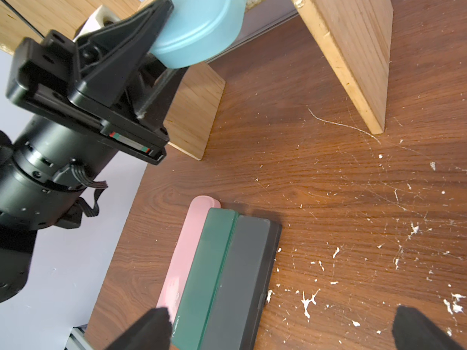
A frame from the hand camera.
**Question:** Am I to the right of the pink case near (202, 203), meaning I should slide left?
**Answer:** Yes.

**Question:** How far does the arm still need to advance before the fingertips are even with the pink case near (202, 203)?
**Answer:** ~34.8 centimetres.

